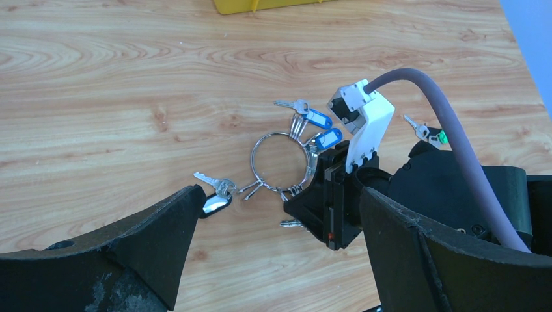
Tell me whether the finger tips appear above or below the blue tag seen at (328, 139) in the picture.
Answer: Below.
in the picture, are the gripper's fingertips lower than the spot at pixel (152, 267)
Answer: No.
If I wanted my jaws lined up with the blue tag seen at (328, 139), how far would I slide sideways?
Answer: 69 millimeters right.
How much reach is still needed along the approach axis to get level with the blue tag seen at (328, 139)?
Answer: 199 millimeters.
